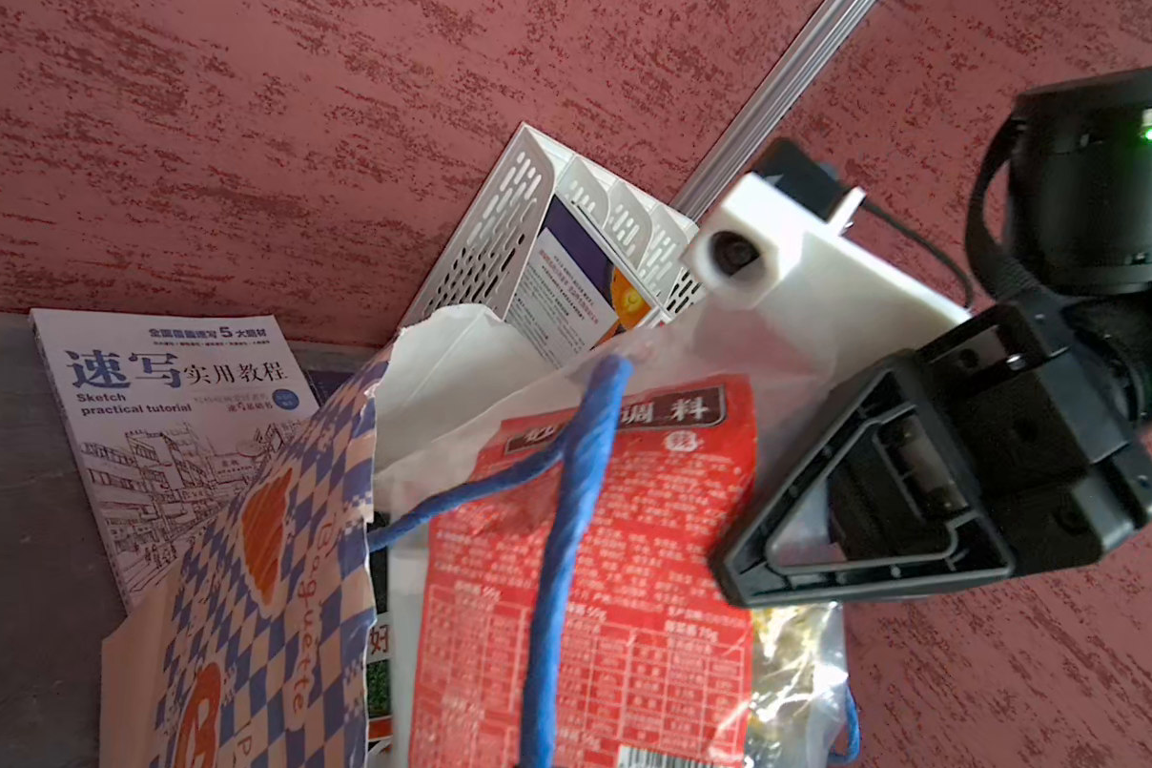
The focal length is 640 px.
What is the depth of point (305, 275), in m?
0.633
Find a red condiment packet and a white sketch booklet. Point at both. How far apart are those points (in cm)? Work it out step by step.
Red condiment packet: pixel (613, 612), depth ≈ 18.7 cm
White sketch booklet: pixel (176, 425), depth ≈ 49.0 cm
Offset in the image plane ≈ 30.0 cm
Depth offset = 49.0 - 18.7 = 30.3 cm
Distance = √(offset in the image plane² + depth offset²) = √(30.0² + 30.3²) = 42.6 cm
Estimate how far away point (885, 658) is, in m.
0.744
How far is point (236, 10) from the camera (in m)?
0.433
